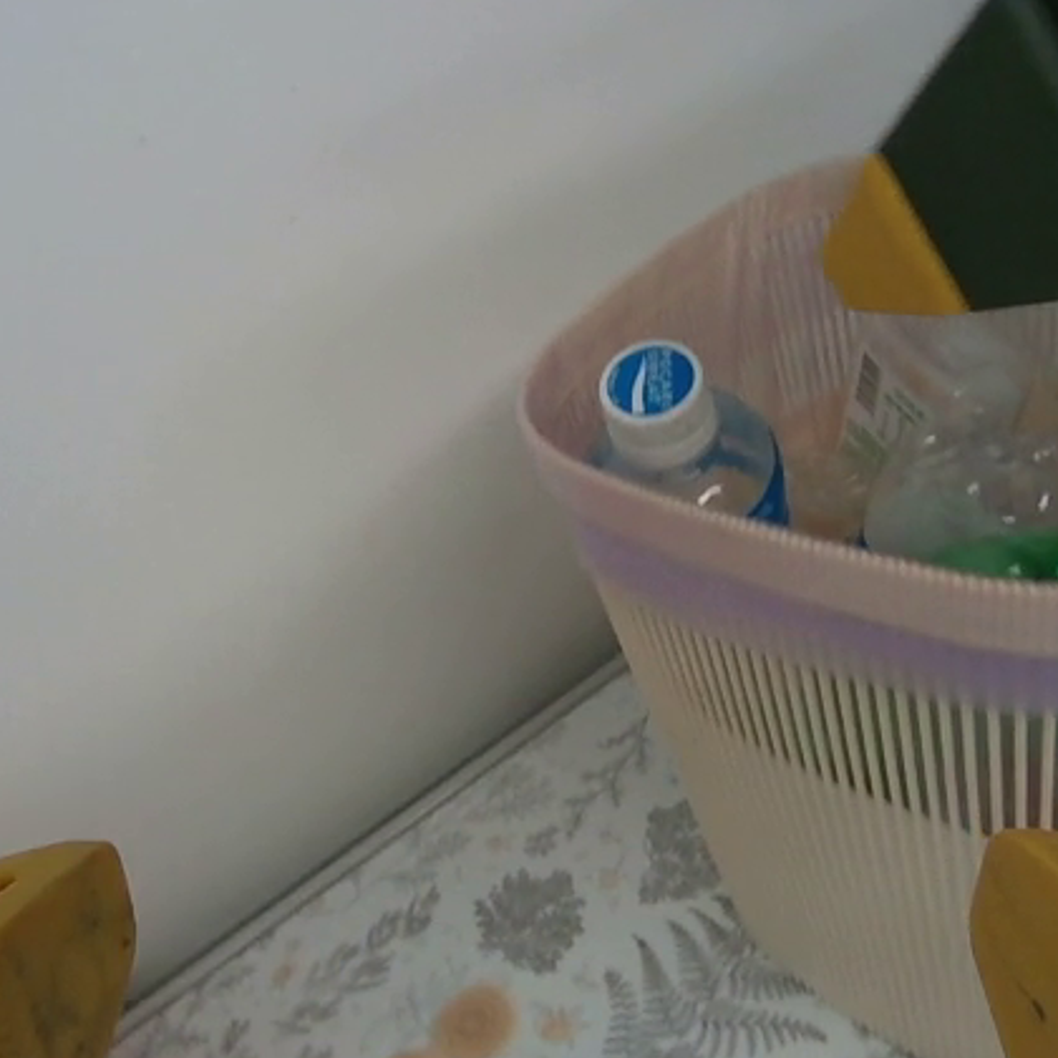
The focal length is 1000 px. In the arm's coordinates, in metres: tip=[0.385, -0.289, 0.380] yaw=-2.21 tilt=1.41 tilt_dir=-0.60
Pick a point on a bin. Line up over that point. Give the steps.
Bin: at (945, 668)
Spot straight below the gripper: below the picture
Gap right in the picture ≈ 0.068 m
Gap up in the picture ≈ 0.116 m
Picture right, in the arm's axes = (cos(yaw), sin(yaw)) = (cos(-2.21), sin(-2.21)) = (-0.597, -0.803)
Picture up, in the arm's axes = (-sin(yaw), cos(yaw)) = (0.803, -0.597)
Move = gap right × picture right + gap up × picture up = 0.068 × (-0.597, -0.803) + 0.116 × (0.803, -0.597) = (0.053, -0.124) m
New position = tip + move = (0.385, -0.289) + (0.053, -0.124) = (0.438, -0.413) m
Distance to move = √(0.053² + (-0.124)²) = 0.135 m
Lined up already (within 0.02 m)? 0.135 ≥ 0.02, so no
